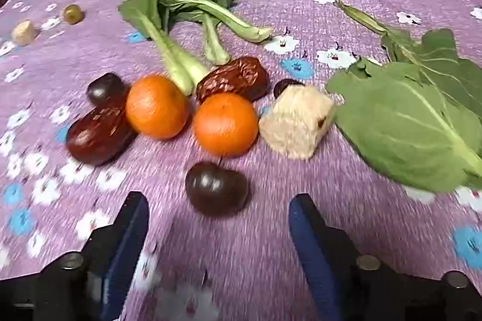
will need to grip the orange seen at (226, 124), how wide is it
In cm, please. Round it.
3
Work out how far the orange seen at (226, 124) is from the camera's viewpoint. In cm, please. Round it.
16
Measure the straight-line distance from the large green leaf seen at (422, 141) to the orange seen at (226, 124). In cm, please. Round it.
10
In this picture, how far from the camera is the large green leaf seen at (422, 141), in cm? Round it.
14
